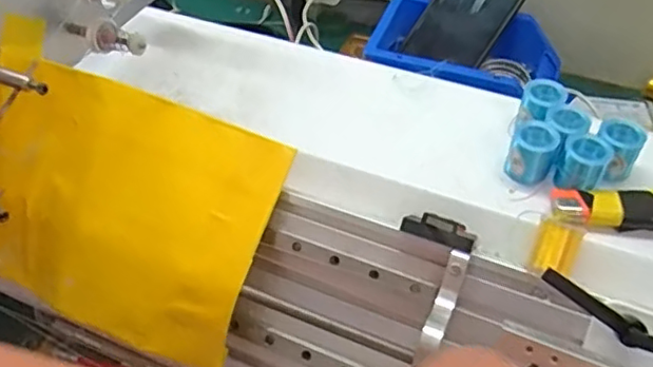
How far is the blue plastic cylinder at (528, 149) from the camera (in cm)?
37.6
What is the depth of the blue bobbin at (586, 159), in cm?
36.7
